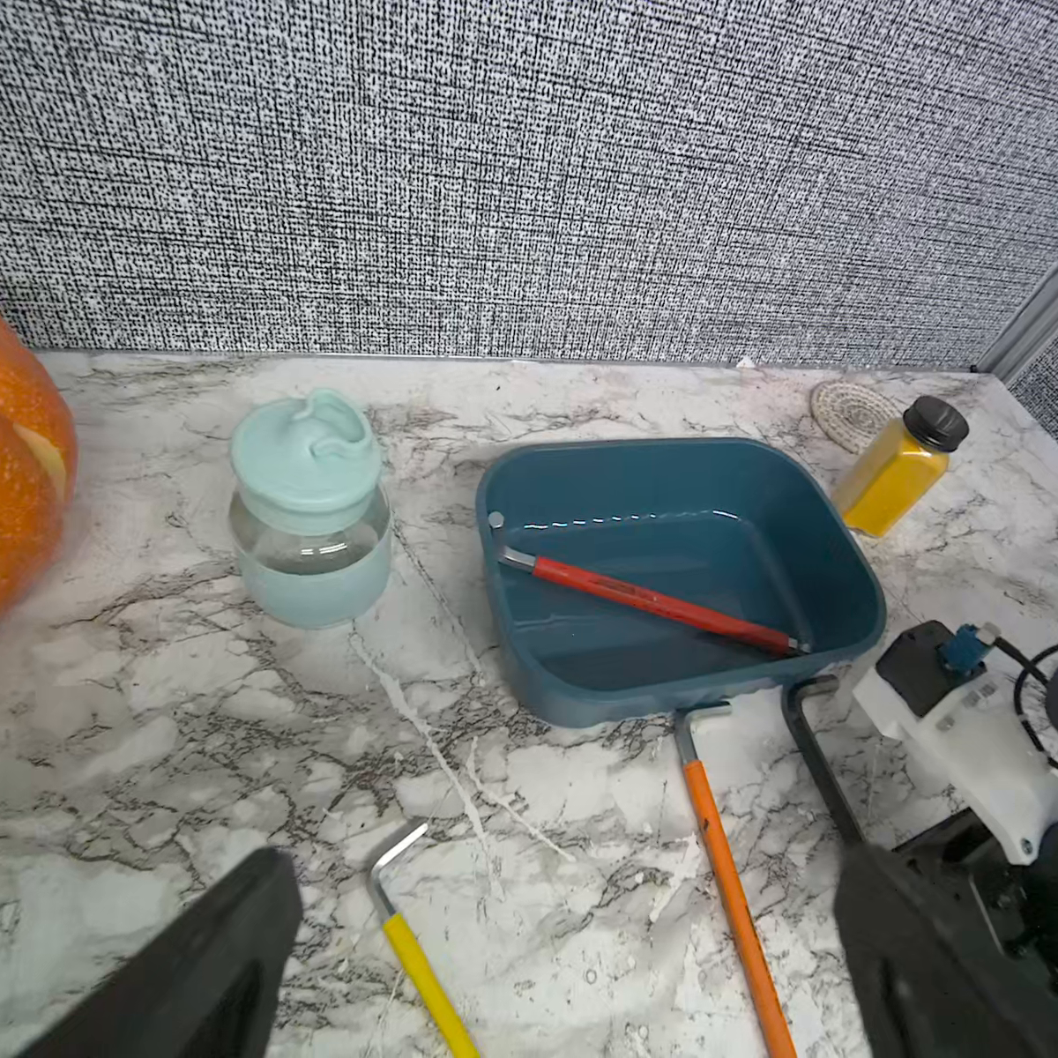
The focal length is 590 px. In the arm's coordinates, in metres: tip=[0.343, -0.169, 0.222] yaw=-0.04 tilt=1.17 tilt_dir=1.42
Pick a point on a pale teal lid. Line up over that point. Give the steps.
Pale teal lid: pixel (306, 453)
Where the gripper would land: (441, 986)
Gap right in the picture ≈ -0.091 m
Gap up in the picture ≈ 0.176 m
Picture right, in the arm's axes = (cos(yaw), sin(yaw)) = (cos(-0.04), sin(-0.04)) = (0.999, -0.040)
Picture up, in the arm's axes = (-sin(yaw), cos(yaw)) = (0.040, 0.999)
Move = gap right × picture right + gap up × picture up = -0.091 × (0.999, -0.040) + 0.176 × (0.040, 0.999) = (-0.084, 0.179) m
Target = tip + move = (0.343, -0.169) + (-0.084, 0.179) = (0.259, 0.010) m
Length of the move = √((-0.084)² + 0.179²) = 0.198 m
Lined up to begin with (within 0.02 m)? 0.198 ≥ 0.02, so no
